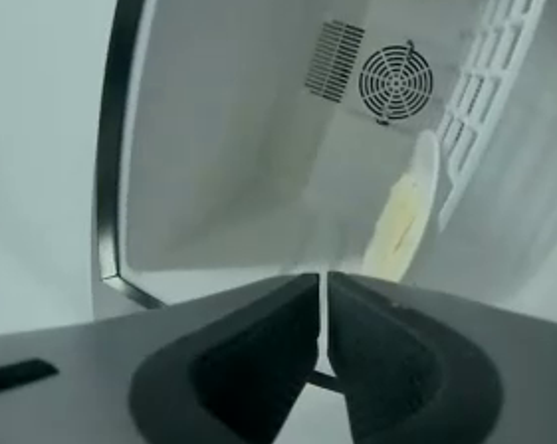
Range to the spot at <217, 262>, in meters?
0.262
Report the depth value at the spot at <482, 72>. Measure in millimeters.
153
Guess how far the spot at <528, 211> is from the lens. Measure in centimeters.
28.8
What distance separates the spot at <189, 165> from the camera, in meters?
0.235
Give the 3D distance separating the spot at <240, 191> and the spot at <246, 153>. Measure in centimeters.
4.5
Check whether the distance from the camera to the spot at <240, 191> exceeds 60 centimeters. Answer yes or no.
No
